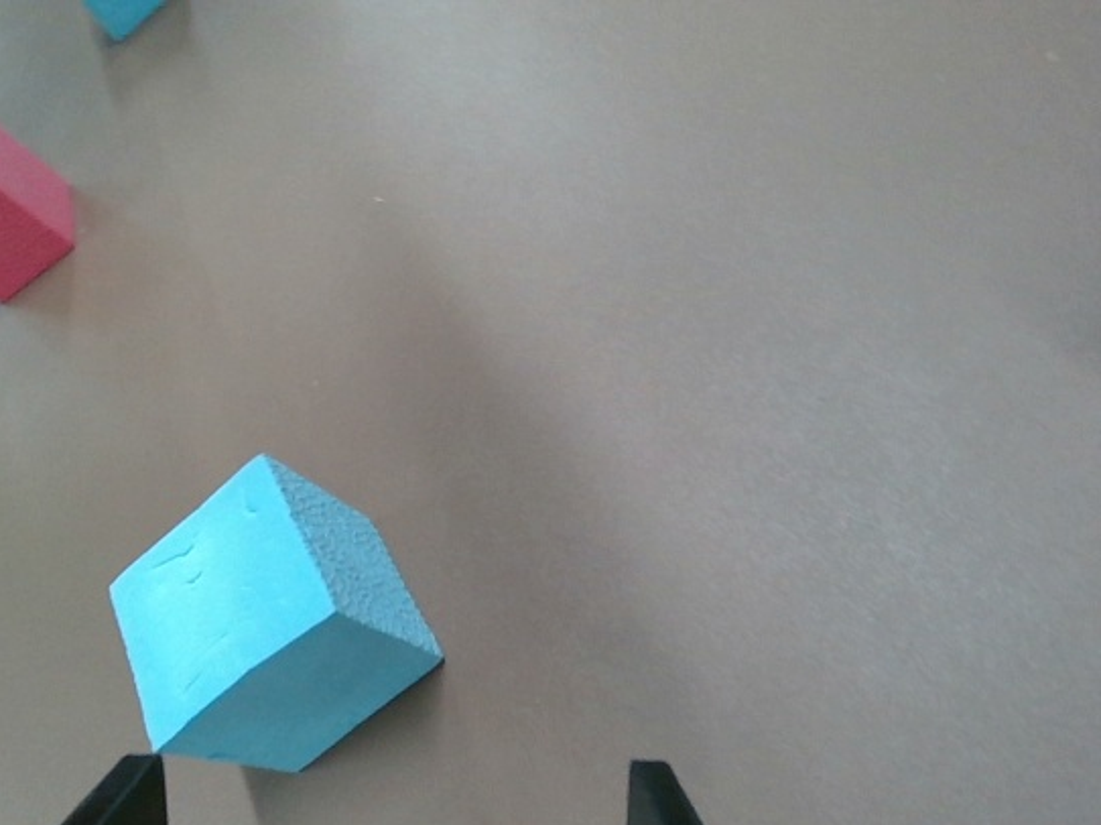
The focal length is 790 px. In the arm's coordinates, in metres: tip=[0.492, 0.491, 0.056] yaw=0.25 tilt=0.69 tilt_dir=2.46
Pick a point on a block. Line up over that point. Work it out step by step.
Block: at (273, 624)
Spot straight below the gripper: (516, 790)
Offset right in the image ≈ -0.041 m
Offset up in the image ≈ 0.038 m
Image right, in the arm's axes = (cos(yaw), sin(yaw)) = (cos(0.25), sin(0.25)) = (0.969, 0.247)
Image up, in the arm's axes = (-sin(yaw), cos(yaw)) = (-0.247, 0.969)
Move = offset right × image right + offset up × image up = -0.041 × (0.969, 0.247) + 0.038 × (-0.247, 0.969) = (-0.049, 0.027) m
Target = tip + move = (0.492, 0.491) + (-0.049, 0.027) = (0.443, 0.518) m
Length of the move = √((-0.049)² + 0.027²) = 0.056 m
Lined up already (within 0.02 m)? 0.056 ≥ 0.02, so no
